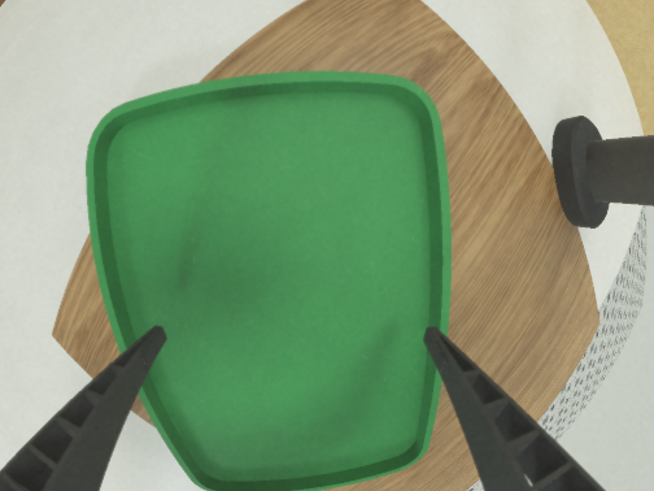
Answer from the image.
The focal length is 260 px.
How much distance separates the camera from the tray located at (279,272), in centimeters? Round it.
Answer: around 11 cm
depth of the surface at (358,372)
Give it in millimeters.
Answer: around 119 mm
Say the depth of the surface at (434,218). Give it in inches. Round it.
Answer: around 4 in
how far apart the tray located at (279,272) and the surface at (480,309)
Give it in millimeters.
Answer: around 115 mm
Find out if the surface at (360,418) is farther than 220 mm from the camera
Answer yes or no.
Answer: no
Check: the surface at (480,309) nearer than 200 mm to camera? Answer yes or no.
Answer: yes
